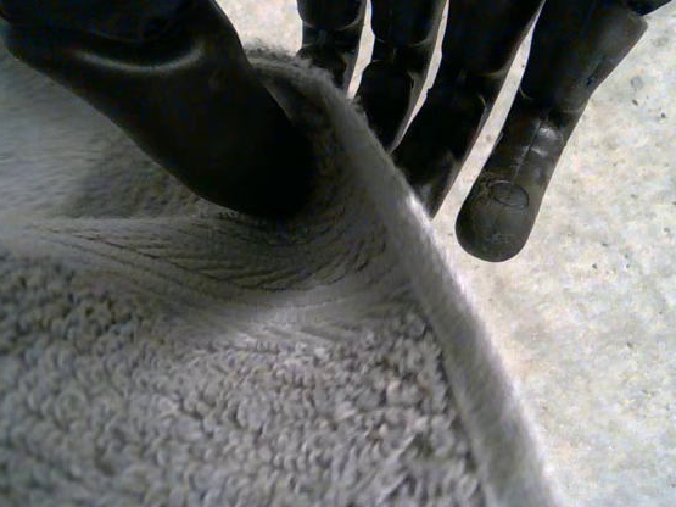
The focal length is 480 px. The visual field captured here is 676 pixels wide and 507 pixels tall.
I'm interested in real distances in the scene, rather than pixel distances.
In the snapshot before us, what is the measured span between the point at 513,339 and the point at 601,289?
117 millimetres

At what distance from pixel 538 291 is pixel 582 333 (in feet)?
0.228

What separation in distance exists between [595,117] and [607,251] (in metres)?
0.154

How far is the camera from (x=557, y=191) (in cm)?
56.2

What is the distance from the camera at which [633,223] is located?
53.8 cm

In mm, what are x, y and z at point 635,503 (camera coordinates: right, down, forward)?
(357, 301, 565)

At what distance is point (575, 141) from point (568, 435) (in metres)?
0.355

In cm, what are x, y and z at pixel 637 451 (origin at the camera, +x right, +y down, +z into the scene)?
(35.5, 23.5, 55.8)

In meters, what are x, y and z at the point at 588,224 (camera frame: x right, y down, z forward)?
(0.292, -0.033, 0.554)

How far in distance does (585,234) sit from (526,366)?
0.175 meters

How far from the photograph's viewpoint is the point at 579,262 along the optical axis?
562mm

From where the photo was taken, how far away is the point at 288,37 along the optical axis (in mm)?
663

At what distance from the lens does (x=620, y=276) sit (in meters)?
0.547

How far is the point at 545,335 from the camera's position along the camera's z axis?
1.911 feet

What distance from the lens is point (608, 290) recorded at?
554 mm

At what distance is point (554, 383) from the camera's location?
58.4cm

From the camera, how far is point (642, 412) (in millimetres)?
552

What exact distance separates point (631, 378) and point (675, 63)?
0.353 meters
